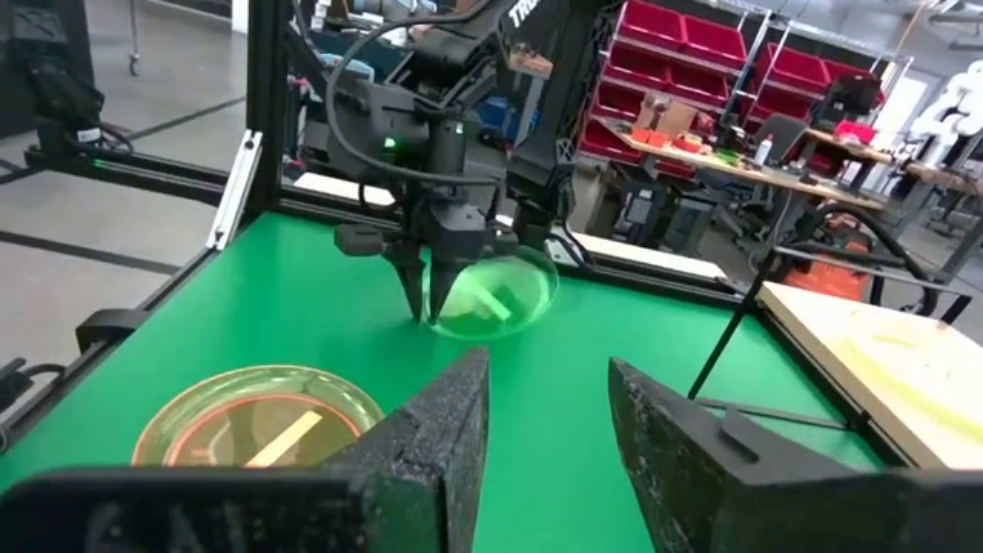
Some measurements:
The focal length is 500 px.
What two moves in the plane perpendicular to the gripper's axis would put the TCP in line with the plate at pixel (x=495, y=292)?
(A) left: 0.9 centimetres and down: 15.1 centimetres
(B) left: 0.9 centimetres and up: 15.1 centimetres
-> (A) left: 0.9 centimetres and down: 15.1 centimetres
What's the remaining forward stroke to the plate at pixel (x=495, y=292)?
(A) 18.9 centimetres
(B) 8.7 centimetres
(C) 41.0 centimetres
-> (C) 41.0 centimetres
